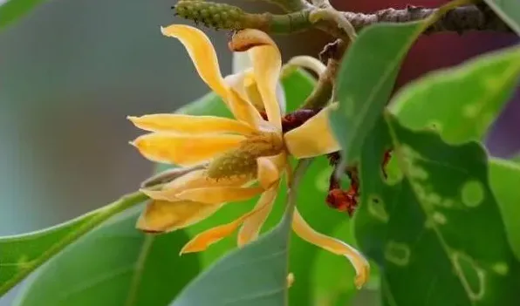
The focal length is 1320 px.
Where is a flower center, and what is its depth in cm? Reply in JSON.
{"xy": [245, 156], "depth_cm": 38.7}
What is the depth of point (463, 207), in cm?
35.3
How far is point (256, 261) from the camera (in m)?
0.36
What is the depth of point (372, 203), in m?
0.36
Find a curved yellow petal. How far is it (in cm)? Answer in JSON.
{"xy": [189, 124], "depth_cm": 39.0}
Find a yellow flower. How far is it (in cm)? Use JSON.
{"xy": [231, 150], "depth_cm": 38.7}
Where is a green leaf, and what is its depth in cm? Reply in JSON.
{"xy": [369, 81], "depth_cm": 32.5}
